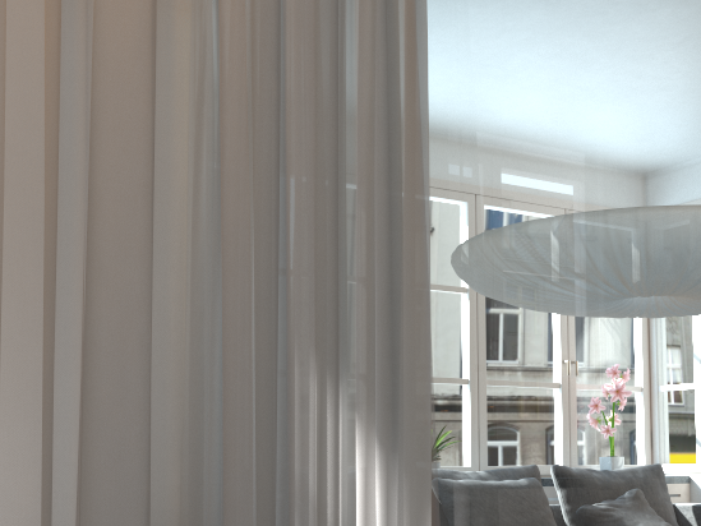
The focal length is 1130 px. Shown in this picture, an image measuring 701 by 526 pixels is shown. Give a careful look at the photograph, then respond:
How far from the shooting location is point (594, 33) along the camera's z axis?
2.71m

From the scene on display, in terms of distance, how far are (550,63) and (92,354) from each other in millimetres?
1720

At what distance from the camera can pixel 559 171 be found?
2.77m

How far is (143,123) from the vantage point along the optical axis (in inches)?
60.4

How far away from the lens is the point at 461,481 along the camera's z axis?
9.84 ft

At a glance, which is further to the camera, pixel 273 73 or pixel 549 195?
pixel 549 195

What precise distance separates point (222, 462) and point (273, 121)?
48cm

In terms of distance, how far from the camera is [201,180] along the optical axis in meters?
1.61

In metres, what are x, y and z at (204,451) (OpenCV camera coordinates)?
(-0.20, 0.26, 1.55)

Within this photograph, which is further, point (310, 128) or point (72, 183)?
point (310, 128)

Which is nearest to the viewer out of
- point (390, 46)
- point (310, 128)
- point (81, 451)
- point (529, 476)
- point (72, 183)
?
point (81, 451)

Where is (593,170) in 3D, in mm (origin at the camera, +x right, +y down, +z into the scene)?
(573, -219, 2660)

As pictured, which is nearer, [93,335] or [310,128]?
[93,335]

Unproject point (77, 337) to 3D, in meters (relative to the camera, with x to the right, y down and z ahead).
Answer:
(-0.36, 0.10, 1.53)

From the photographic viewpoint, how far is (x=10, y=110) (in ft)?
4.81

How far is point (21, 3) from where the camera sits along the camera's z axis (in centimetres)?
150

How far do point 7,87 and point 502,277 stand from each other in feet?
5.55

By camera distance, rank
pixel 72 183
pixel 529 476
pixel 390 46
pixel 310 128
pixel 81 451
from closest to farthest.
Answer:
pixel 81 451 → pixel 72 183 → pixel 310 128 → pixel 390 46 → pixel 529 476

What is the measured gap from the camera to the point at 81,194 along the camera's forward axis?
1.56 m

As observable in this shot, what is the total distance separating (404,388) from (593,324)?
996 millimetres

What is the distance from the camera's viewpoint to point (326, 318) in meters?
1.63

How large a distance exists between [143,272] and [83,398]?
0.18 metres

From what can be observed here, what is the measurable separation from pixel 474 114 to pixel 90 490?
1.94m
